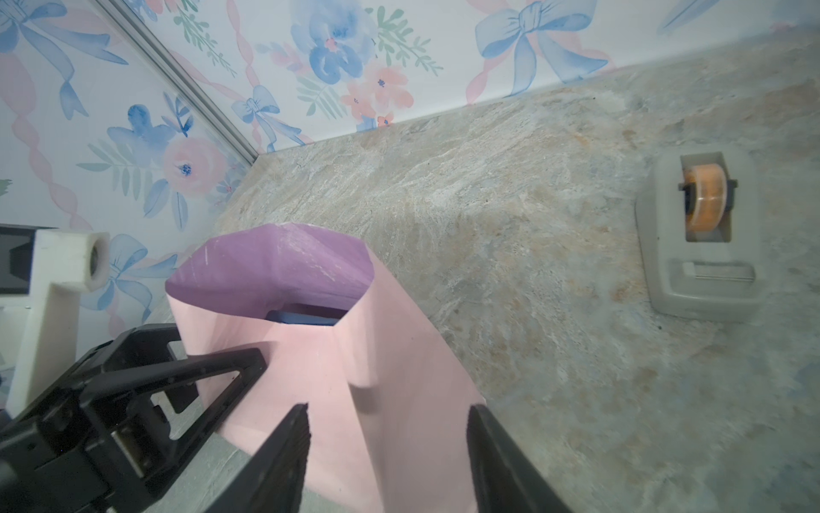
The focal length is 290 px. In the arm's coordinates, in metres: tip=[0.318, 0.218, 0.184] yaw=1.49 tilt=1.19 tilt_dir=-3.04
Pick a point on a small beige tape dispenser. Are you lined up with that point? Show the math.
Small beige tape dispenser: pixel (696, 207)
Spot straight below the gripper: (482, 468)
Offset right in the picture ≈ 0.185 m
Offset up in the picture ≈ 0.127 m
Picture right, in the arm's axes = (cos(yaw), sin(yaw)) = (cos(1.49), sin(1.49)) = (0.081, 0.997)
Picture up, in the arm's axes = (-sin(yaw), cos(yaw)) = (-0.997, 0.081)
Move = offset right * picture right + offset up * picture up = 0.185 * (0.081, 0.997) + 0.127 * (-0.997, 0.081) = (-0.112, 0.195) m
Goal = tip + move = (0.318, 0.218) + (-0.112, 0.195) = (0.206, 0.413) m
Distance to move = sqrt((-0.112)^2 + 0.195^2) = 0.225 m
Lined up (within 0.02 m)? 0.225 >= 0.02, so no
